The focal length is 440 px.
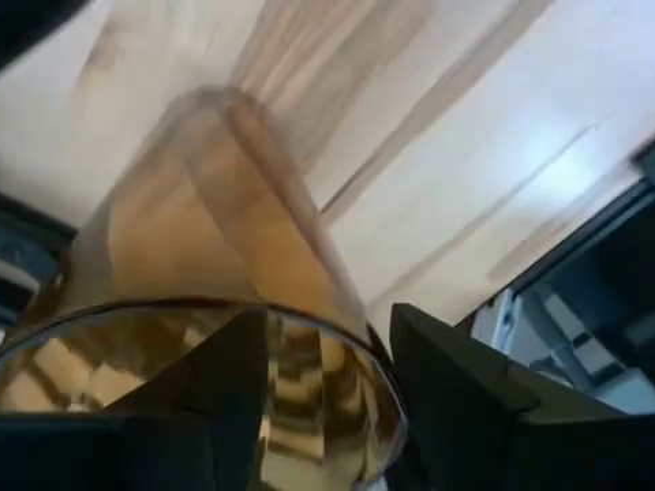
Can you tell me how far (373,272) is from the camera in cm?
28.1

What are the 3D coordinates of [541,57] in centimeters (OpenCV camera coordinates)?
(10.2, -9.0, 21.9)

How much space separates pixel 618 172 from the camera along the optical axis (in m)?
0.27

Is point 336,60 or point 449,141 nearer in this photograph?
point 336,60

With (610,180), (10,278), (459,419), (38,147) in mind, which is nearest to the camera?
(459,419)

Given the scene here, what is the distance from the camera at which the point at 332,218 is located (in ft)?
0.82

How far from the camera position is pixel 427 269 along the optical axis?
0.949 ft

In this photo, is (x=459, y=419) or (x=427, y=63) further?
(x=427, y=63)

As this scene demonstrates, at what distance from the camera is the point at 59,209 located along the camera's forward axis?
0.710 ft

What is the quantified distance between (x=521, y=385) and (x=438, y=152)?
0.614ft

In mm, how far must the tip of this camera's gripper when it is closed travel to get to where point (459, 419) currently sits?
42

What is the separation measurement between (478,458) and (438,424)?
13 mm

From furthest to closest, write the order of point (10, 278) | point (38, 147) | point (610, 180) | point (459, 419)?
point (610, 180) > point (10, 278) > point (38, 147) > point (459, 419)

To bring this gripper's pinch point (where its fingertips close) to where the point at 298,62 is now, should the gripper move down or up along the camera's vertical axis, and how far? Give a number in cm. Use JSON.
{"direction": "up", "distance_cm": 10.2}

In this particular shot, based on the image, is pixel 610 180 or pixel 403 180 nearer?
pixel 403 180

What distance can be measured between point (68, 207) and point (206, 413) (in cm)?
20.3

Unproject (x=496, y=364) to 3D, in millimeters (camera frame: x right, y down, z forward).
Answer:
(28, 20, 75)

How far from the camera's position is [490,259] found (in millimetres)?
294

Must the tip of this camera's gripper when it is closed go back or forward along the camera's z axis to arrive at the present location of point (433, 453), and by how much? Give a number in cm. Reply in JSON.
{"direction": "back", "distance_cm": 2.5}

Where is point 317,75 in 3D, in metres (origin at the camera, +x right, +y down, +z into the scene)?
(-0.005, -0.078, 0.202)

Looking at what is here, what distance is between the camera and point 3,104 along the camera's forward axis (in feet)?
0.60

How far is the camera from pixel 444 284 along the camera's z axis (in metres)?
0.30

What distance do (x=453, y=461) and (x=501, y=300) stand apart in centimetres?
24.8

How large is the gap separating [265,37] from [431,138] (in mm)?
98

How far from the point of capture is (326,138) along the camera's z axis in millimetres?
222

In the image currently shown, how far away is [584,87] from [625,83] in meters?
0.02

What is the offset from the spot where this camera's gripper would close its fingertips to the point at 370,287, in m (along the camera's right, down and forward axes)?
(0.026, 0.007, 0.180)
